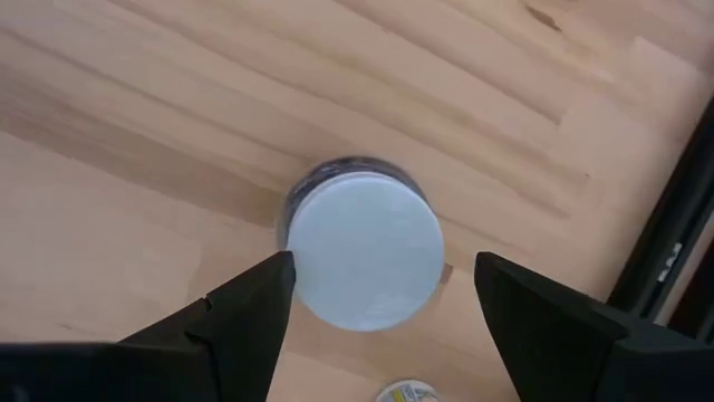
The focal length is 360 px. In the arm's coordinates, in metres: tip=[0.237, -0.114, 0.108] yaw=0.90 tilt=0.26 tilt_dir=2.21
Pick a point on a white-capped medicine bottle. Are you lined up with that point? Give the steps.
White-capped medicine bottle: at (363, 257)
Going straight down, the gripper lands at: (386, 259)
Error right in the picture ≈ -0.007 m
Error up in the picture ≈ 0.001 m
Picture right, in the arm's axes = (cos(yaw), sin(yaw)) = (cos(0.90), sin(0.90)) = (0.622, 0.783)
Picture up, in the arm's axes = (-sin(yaw), cos(yaw)) = (-0.783, 0.622)
Move = error right * picture right + error up * picture up = -0.007 * (0.622, 0.783) + 0.001 * (-0.783, 0.622) = (-0.005, -0.005) m
Target = tip + move = (0.237, -0.114) + (-0.005, -0.005) = (0.232, -0.119) m
Distance to move = sqrt((-0.005)^2 + (-0.005)^2) = 0.007 m
Lined up (within 0.02 m)? 0.007 < 0.02, so yes
